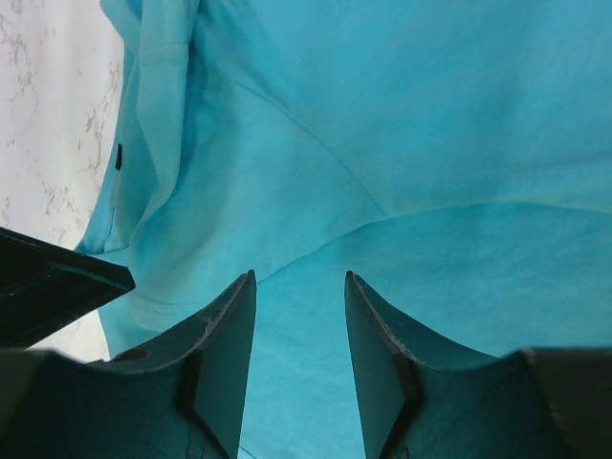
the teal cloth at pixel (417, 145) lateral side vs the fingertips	right
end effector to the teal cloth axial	5.4 centimeters
